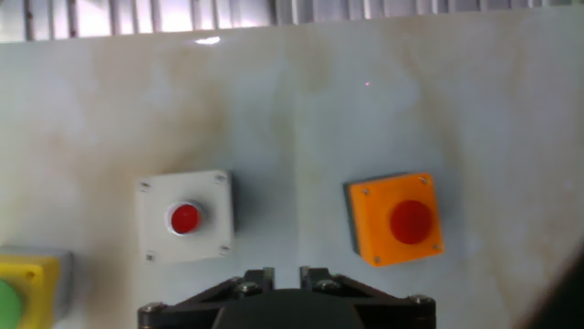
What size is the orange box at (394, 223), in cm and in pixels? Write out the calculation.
Actual size ≈ 8.1 cm
Opposite edges: (387, 177), (401, 261)
Size in pixels = √((401 − 387)² + (261 − 177)²) = 85 px
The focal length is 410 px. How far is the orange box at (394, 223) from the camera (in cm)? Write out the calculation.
Distance from the camera = focal length × actual size ÷ size in pixels = 410 × 8.1 ÷ 85 = 39.1 cm
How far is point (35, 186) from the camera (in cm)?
40.0
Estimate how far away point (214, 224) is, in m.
0.342
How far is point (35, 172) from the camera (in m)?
0.400
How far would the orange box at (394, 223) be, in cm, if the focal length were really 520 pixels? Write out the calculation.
Distance from the camera = focal length × actual size ÷ size in pixels = 520 × 8.1 ÷ 85 = 49.6 cm
